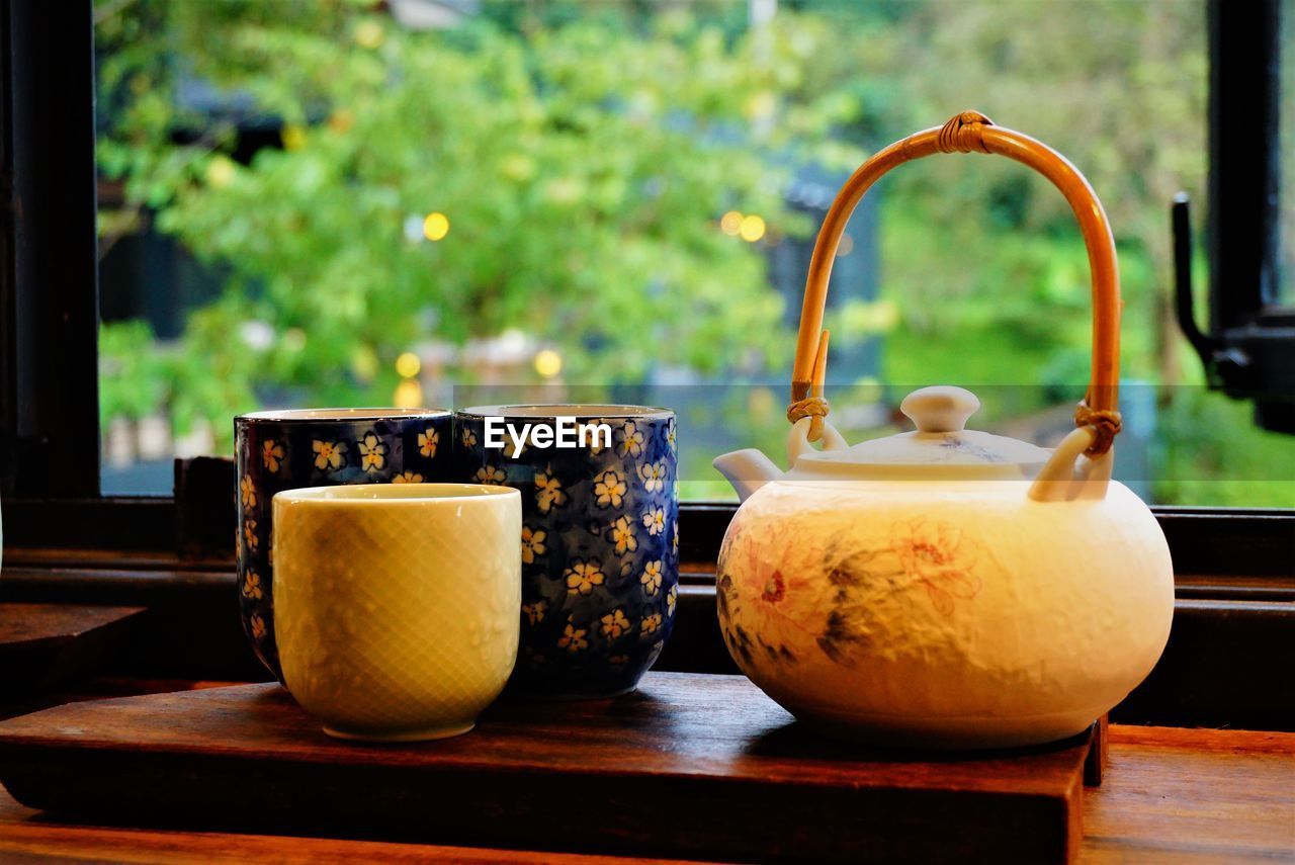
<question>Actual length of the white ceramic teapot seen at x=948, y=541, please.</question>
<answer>~19.0 cm</answer>
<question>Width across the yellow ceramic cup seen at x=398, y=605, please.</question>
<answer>~7.9 cm</answer>
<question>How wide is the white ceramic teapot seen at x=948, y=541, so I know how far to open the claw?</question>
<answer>~13.3 cm</answer>
